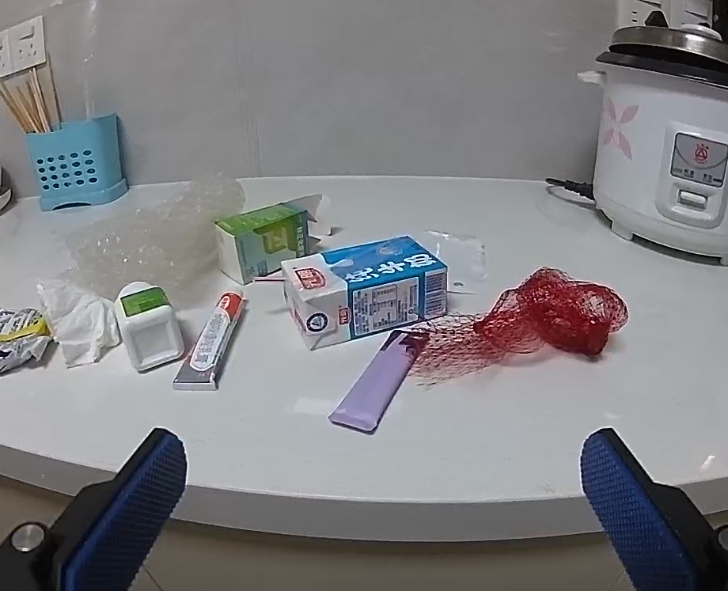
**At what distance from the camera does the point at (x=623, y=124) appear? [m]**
I'd estimate 0.435 meters.

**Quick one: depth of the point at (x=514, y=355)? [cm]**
Close to 31.6 centimeters.

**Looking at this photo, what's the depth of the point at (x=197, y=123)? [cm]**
It's 67.4 centimeters away.

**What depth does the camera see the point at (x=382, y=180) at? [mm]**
That's 679 millimeters.

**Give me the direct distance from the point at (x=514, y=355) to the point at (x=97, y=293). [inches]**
Estimated: 12.5 inches.

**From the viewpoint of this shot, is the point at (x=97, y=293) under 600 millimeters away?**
Yes.

